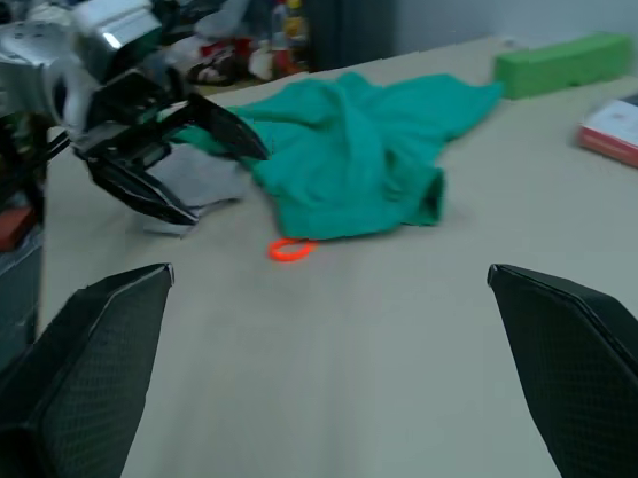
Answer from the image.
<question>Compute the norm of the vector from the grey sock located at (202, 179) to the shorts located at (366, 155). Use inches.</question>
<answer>Approx. 6.6 inches.</answer>
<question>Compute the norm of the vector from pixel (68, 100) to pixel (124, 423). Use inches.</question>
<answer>Approx. 10.0 inches.</answer>
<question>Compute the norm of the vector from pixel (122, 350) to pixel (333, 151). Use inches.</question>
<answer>Approx. 15.1 inches.</answer>
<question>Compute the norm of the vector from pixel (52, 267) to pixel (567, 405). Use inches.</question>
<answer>Approx. 15.5 inches.</answer>
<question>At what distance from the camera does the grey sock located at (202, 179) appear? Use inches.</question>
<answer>Approx. 17.8 inches.</answer>
